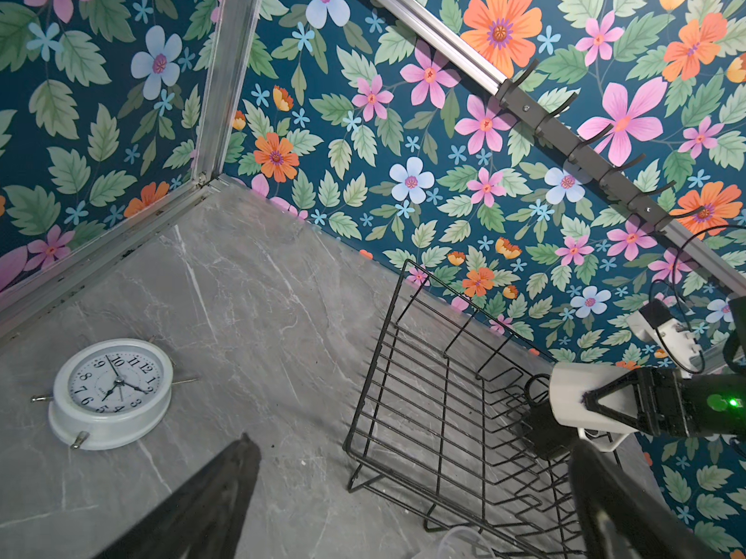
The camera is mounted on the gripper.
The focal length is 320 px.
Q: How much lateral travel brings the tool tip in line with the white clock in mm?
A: left by 272
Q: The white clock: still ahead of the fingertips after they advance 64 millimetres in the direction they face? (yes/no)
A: Yes.
